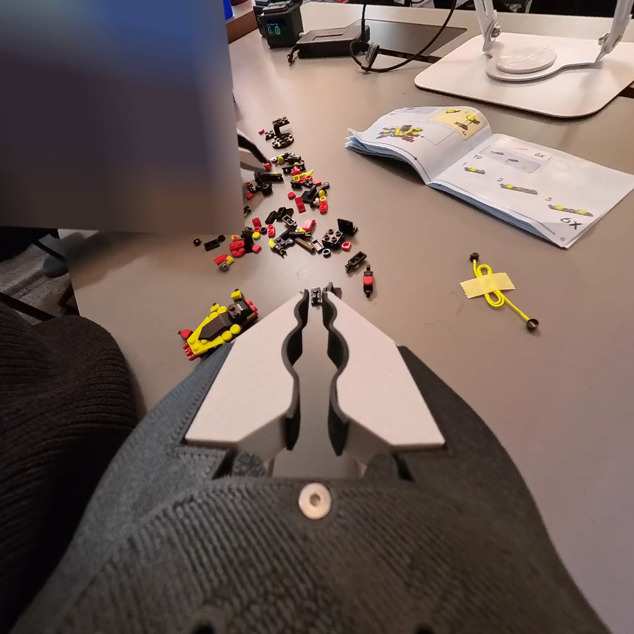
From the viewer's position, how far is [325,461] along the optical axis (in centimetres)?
16.9

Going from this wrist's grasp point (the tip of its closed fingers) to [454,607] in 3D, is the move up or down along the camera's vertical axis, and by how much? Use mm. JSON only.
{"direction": "down", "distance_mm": 57}

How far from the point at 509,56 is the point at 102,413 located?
58.3 cm

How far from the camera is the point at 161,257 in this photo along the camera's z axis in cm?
30.3

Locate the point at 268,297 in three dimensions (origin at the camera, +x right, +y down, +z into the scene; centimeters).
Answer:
(-4.4, -1.8, 24.4)

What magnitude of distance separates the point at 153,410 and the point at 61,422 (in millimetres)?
157

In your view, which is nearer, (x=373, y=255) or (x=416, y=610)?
(x=416, y=610)

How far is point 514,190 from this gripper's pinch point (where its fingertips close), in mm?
223

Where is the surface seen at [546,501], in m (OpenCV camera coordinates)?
(0.119, 0.096, 0.138)

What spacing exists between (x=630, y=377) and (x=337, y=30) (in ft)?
2.195

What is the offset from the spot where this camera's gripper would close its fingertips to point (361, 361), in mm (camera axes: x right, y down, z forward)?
(15, 29, -65)

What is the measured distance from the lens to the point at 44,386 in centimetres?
18.1

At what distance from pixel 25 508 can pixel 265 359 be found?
16.6 cm

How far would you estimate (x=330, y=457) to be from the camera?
16.9 centimetres

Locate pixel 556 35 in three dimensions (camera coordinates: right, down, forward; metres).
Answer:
(0.326, -0.383, 0.362)

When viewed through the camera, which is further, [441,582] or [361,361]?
[361,361]

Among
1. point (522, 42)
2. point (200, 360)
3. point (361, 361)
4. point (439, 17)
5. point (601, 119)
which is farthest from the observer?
point (439, 17)

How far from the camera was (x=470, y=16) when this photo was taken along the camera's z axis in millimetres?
452

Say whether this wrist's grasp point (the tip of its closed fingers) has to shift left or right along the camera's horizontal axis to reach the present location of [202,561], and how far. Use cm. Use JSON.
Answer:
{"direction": "left", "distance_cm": 1.8}

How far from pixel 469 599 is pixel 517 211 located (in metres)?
0.269

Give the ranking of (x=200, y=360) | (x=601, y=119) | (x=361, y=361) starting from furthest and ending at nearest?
1. (x=601, y=119)
2. (x=200, y=360)
3. (x=361, y=361)

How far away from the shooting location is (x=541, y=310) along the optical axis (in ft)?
0.614

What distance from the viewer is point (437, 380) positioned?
3.19 inches

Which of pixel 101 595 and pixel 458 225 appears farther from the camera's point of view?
pixel 458 225

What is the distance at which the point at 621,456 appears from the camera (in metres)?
0.141

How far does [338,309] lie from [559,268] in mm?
196

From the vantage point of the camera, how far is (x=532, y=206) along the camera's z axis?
22.6 cm
